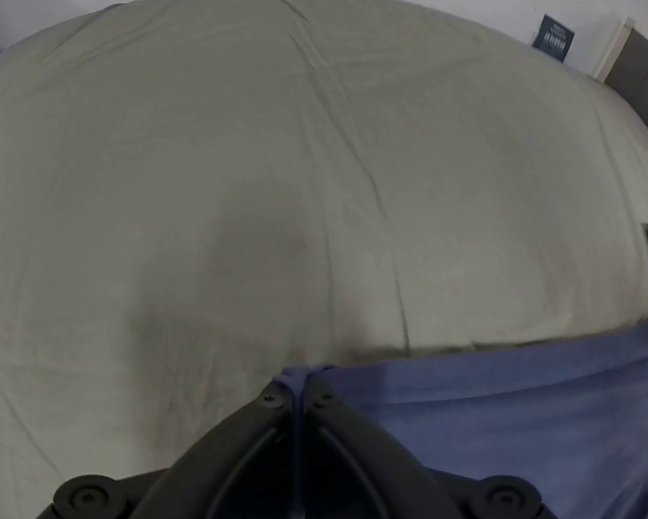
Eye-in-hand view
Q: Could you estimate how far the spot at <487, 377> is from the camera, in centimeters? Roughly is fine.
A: Its depth is about 14 centimeters.
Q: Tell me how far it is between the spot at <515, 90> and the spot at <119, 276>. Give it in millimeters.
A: 485 millimeters or so.
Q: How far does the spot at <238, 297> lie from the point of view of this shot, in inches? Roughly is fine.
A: That's 5 inches.
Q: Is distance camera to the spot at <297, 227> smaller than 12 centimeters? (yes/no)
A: No
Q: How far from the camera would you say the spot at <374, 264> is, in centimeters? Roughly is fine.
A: 16 centimeters or so.
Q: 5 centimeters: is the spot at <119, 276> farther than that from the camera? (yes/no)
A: Yes
